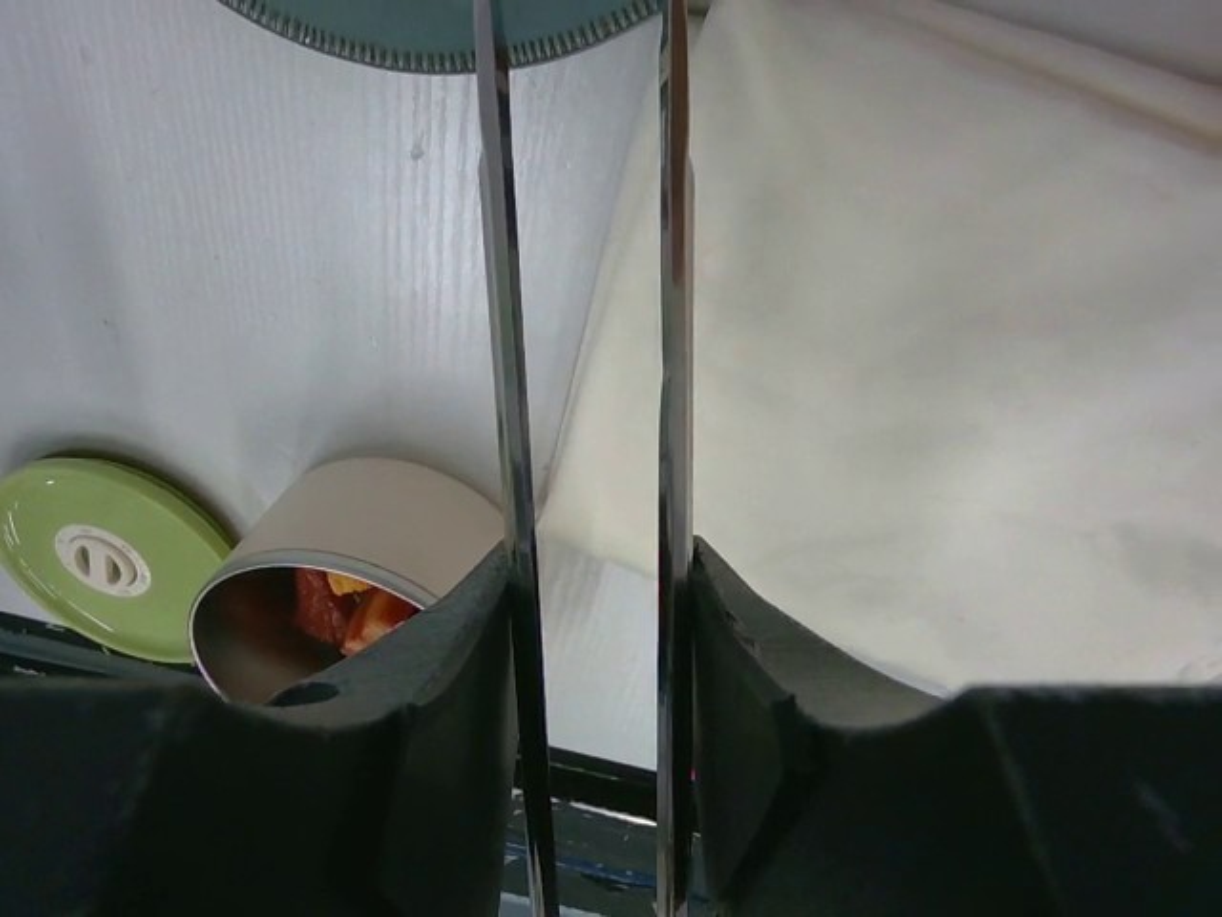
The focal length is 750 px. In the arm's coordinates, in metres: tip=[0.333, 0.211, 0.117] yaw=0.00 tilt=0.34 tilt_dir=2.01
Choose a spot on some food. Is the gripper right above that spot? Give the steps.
Food: at (346, 612)
Where the gripper would land: (647, 352)
Gap right in the image: about -0.118 m
Gap up in the image: about -0.123 m
Image right, in the arm's axes = (cos(yaw), sin(yaw)) = (cos(0.00), sin(0.00)) = (1.000, 0.000)
Image up, in the arm's axes = (-sin(yaw), cos(yaw)) = (0.000, 1.000)
Move = gap right * image right + gap up * image up = -0.118 * (1.000, 0.000) + (-0.123) * (0.000, 1.000) = (-0.118, -0.123) m
Goal = tip + move = (0.333, 0.211) + (-0.118, -0.123) = (0.215, 0.088) m
Length of the move = sqrt((-0.118)^2 + (-0.123)^2) = 0.170 m
Lined up (within 0.02 m)? 0.170 >= 0.02, so no
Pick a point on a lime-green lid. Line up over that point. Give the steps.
Lime-green lid: at (104, 543)
Where the gripper would land: (647, 352)
Gap right in the image: about -0.232 m
Gap up in the image: about -0.111 m
Image right, in the arm's axes = (cos(yaw), sin(yaw)) = (cos(0.00), sin(0.00)) = (1.000, 0.000)
Image up, in the arm's axes = (-sin(yaw), cos(yaw)) = (0.000, 1.000)
Move = gap right * image right + gap up * image up = -0.232 * (1.000, 0.000) + (-0.111) * (0.000, 1.000) = (-0.232, -0.111) m
Goal = tip + move = (0.333, 0.211) + (-0.232, -0.111) = (0.101, 0.100) m
Length of the move = sqrt((-0.232)^2 + (-0.111)^2) = 0.257 m
Lined up before moving (within 0.02 m)? 0.257 >= 0.02, so no
